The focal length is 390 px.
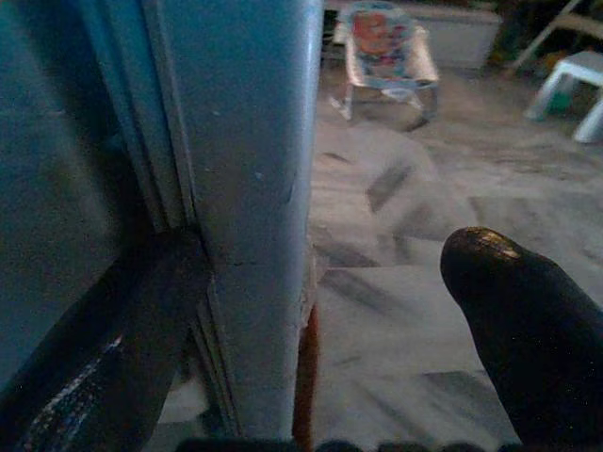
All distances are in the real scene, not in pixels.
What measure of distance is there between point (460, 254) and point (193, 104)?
0.070 m

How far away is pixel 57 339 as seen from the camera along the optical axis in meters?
0.061

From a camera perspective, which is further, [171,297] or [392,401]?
[392,401]

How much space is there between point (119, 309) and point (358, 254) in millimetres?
1076

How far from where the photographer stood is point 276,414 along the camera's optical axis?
21.4 centimetres

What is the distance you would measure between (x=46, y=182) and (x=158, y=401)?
5.4 cm

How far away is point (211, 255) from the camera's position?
10.1 cm

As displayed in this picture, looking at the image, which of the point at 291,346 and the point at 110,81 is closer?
the point at 110,81

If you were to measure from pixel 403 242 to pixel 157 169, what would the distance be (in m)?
1.141

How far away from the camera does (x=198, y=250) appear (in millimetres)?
88

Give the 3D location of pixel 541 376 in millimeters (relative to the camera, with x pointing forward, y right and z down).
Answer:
(68, 42, 27)

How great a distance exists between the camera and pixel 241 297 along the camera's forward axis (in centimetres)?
11.8

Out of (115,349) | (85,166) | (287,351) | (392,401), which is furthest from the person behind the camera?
(392,401)

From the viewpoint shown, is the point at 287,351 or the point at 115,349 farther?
the point at 287,351

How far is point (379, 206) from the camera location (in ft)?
4.216

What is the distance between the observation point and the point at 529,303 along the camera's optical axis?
0.073m

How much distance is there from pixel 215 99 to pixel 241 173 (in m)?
0.019

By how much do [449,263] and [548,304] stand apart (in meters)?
0.030

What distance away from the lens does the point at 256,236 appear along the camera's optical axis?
0.100 metres

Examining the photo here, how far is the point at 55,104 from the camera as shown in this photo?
73 mm

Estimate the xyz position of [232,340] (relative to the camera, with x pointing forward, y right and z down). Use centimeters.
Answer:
(13.6, -2.6, 4.0)

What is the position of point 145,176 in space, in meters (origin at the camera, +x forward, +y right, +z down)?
(0.085, -0.035, -0.011)

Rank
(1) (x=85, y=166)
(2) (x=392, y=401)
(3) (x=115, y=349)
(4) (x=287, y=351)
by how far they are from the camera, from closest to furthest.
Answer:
(3) (x=115, y=349) → (1) (x=85, y=166) → (4) (x=287, y=351) → (2) (x=392, y=401)
